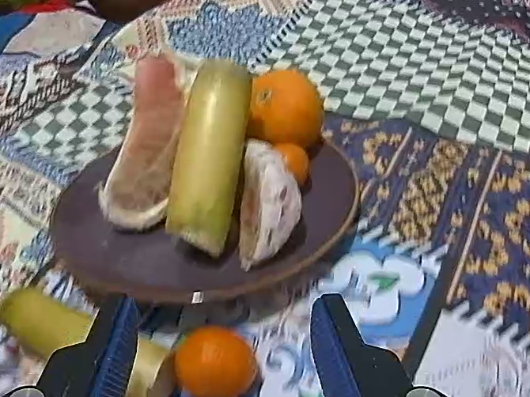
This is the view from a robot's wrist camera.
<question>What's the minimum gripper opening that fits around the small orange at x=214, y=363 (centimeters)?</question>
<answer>Approx. 3.6 centimeters.</answer>
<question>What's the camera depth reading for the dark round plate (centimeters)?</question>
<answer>Approx. 27.6 centimeters.</answer>
